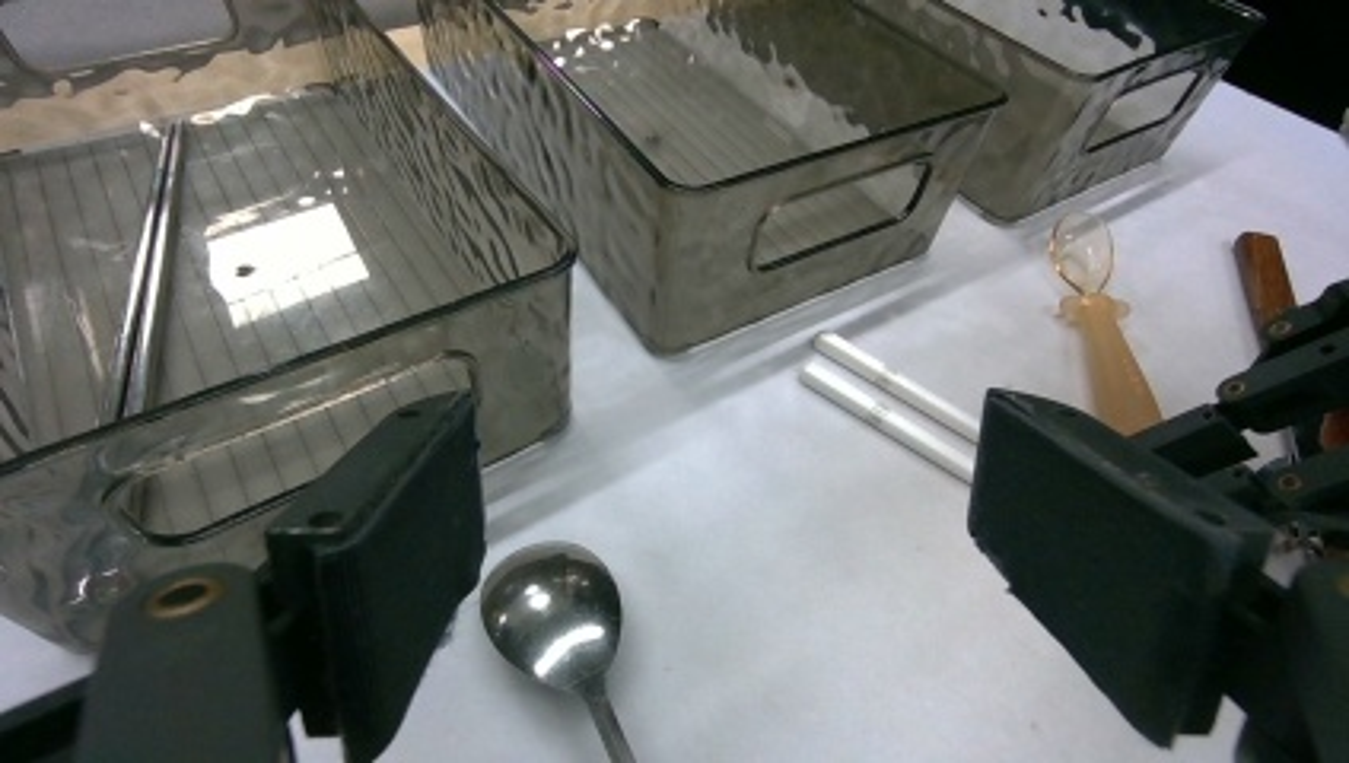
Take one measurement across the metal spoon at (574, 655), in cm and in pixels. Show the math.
Actual span ≈ 2.7 cm
Edge pixels: (546, 684), (622, 608)
Span in pixels = sqrt((622 - 546)^2 + (684 - 608)^2) = 107 px
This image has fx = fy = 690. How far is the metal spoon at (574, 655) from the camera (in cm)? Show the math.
Depth = focal length * actual span / span in pixels = 690 * 2.7 / 107 = 17.4 cm
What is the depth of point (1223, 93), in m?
0.45
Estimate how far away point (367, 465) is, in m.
0.08
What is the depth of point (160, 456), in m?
0.14
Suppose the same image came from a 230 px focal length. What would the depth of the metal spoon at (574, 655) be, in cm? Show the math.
Depth = focal length * actual span / span in pixels = 230 * 2.7 / 107 = 5.8 cm
